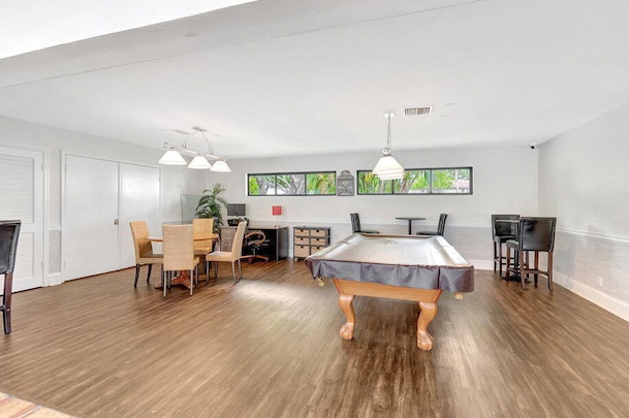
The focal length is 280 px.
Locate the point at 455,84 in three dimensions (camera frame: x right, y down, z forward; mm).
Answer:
(1406, -1240, 2792)

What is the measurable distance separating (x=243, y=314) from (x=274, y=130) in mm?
2842

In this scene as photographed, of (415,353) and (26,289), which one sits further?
(26,289)

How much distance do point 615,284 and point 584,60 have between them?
109 inches

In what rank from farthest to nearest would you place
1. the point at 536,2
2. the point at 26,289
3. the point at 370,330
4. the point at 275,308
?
1. the point at 26,289
2. the point at 275,308
3. the point at 370,330
4. the point at 536,2

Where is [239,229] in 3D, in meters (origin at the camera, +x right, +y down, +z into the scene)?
(-1.24, 0.34, 4.71)

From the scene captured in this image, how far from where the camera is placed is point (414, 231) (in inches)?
246

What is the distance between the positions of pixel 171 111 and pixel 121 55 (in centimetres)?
227

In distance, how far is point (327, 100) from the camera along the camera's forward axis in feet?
10.8

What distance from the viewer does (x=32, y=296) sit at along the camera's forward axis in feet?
13.3

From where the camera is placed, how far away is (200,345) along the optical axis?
2.64 metres

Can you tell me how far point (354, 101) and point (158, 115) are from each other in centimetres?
264

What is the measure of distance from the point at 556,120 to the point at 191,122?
520 cm

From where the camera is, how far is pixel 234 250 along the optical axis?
4.76 meters

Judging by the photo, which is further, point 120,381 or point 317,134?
point 317,134

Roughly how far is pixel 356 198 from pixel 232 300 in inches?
154

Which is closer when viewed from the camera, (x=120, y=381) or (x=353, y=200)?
(x=120, y=381)

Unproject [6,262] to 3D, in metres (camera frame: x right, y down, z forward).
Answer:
(-3.11, 0.54, 2.92)

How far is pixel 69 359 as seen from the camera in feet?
7.88

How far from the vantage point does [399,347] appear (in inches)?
102

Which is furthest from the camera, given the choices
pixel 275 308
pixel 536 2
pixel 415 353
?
pixel 275 308

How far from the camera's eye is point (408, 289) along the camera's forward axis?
255cm

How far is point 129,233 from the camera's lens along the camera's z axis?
589cm
